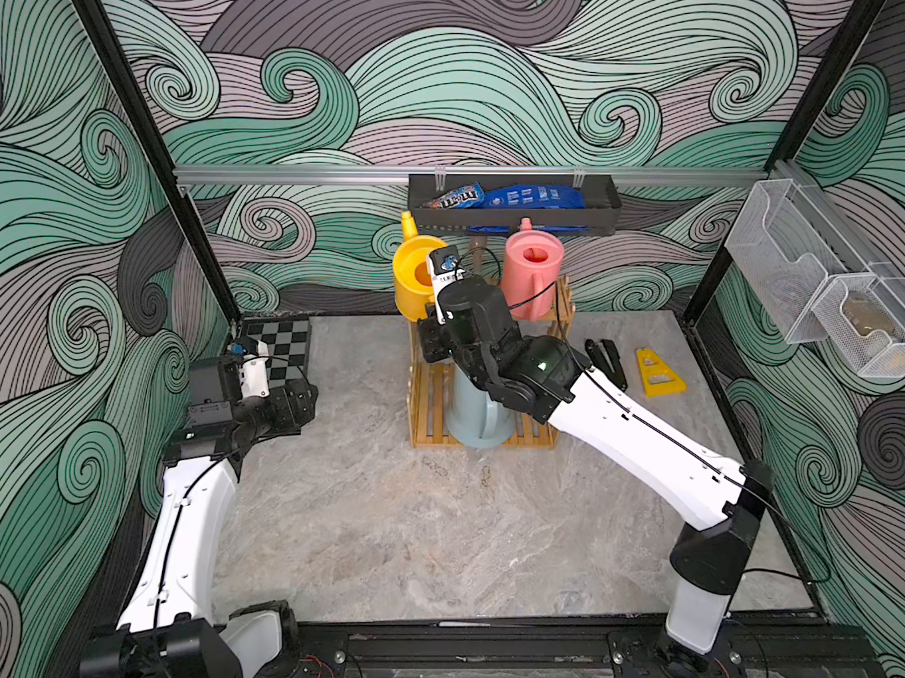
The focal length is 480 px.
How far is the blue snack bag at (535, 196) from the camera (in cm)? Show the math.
Opposite edges: (485, 196), (585, 196)
True span ≈ 20.1 cm
Span in the image = 585 − 485 = 100 px
Distance from the camera = focal length × true span / span in the image = 480 × 20.1 / 100 = 96.5 cm
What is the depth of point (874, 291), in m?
0.715
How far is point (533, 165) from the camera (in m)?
0.970
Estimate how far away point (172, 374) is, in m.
1.007
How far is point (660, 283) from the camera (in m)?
1.212
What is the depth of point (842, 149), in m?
0.816
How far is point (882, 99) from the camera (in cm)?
74.2
